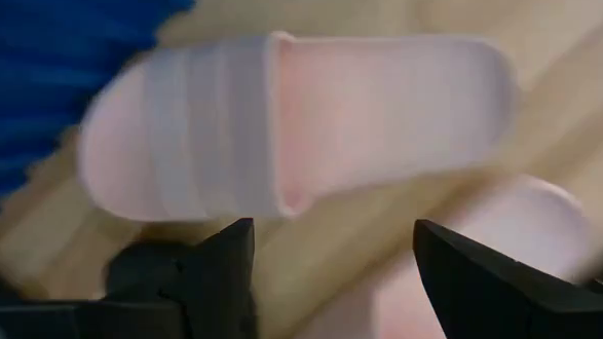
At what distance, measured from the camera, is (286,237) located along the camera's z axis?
0.23m

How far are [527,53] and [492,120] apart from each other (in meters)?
0.05

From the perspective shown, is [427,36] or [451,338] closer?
[451,338]

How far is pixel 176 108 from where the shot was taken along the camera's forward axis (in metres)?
0.16

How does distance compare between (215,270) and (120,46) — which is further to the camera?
(120,46)

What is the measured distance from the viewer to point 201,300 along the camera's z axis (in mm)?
65

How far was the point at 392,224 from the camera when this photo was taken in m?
0.23

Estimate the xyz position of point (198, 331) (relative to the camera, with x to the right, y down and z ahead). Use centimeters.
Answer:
(-2.0, 3.1, 6.4)

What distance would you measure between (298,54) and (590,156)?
8.23 inches

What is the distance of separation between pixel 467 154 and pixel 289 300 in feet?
0.53

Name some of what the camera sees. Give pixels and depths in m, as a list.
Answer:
- pink slide (293, 125): 0.215 m

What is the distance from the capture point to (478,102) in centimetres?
21.4

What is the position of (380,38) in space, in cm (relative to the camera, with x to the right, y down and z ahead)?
(4.9, -8.1, 20.5)

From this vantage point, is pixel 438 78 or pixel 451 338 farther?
pixel 438 78

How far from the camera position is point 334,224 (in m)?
0.23

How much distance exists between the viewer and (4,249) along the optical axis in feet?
0.74

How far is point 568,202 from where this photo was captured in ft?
0.67

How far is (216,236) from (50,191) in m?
0.19
